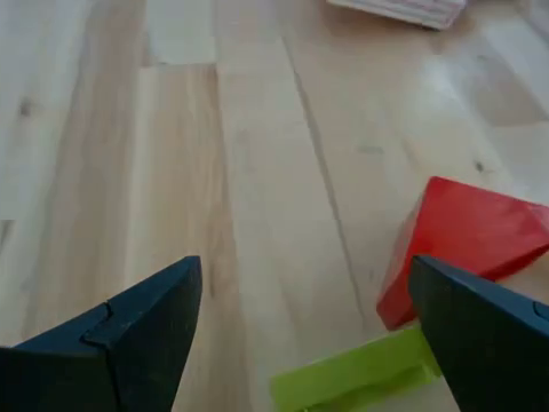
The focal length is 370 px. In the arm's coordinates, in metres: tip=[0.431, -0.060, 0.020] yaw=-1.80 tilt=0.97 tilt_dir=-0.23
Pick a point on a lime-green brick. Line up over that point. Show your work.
Lime-green brick: at (391, 365)
Spot straight below the gripper: (307, 311)
Gap right in the image: about 0.022 m
Gap up in the image: about -0.024 m
Image right, in the arm's axes = (cos(yaw), sin(yaw)) = (cos(-1.80), sin(-1.80)) = (-0.227, -0.974)
Image up, in the arm's axes = (-sin(yaw), cos(yaw)) = (0.974, -0.227)
Move = gap right * image right + gap up * image up = 0.022 * (-0.227, -0.974) + (-0.024) * (0.974, -0.227) = (-0.028, -0.016) m
Target = tip + move = (0.431, -0.060) + (-0.028, -0.016) = (0.403, -0.076) m
Distance to move = sqrt((-0.028)^2 + (-0.016)^2) = 0.032 m
Lined up before moving (within 0.02 m)? 0.032 >= 0.02, so no
